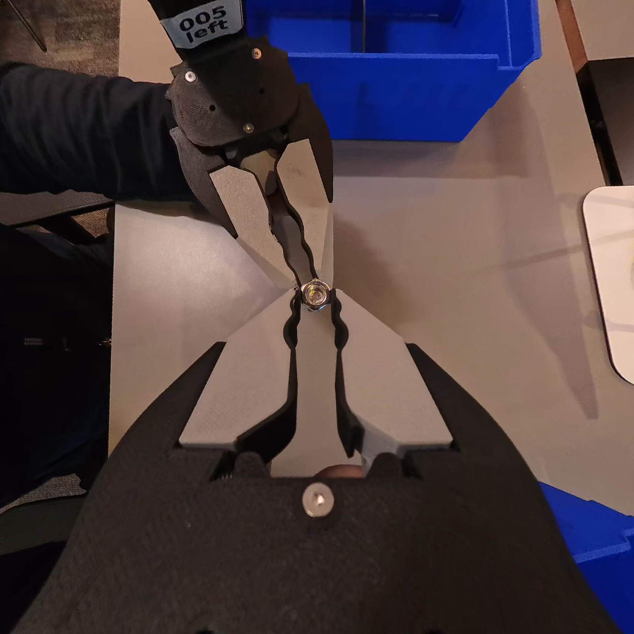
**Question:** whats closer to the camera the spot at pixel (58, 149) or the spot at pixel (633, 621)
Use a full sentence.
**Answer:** Of the spot at pixel (58, 149) and the spot at pixel (633, 621), the shallower in depth is the spot at pixel (633, 621).

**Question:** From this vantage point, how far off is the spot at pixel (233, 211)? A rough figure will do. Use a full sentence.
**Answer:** Looking through the camera, the spot at pixel (233, 211) is about 162 mm away.

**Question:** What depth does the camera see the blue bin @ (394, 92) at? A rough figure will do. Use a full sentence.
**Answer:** The camera is separated from the blue bin @ (394, 92) by 256 mm.

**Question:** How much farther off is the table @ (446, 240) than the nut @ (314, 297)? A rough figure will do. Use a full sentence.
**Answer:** The range offset of the table @ (446, 240) beyond the nut @ (314, 297) is 157 mm.

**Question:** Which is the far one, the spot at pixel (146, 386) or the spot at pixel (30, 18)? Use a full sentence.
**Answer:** Between the spot at pixel (146, 386) and the spot at pixel (30, 18), the one lying at greater depth is the spot at pixel (30, 18).

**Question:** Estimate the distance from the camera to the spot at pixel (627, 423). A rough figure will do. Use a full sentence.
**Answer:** Judging by eye, the spot at pixel (627, 423) is 274 mm from the camera.

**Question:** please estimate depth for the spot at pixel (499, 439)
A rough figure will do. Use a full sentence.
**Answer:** The depth at the spot at pixel (499, 439) is 65 mm.

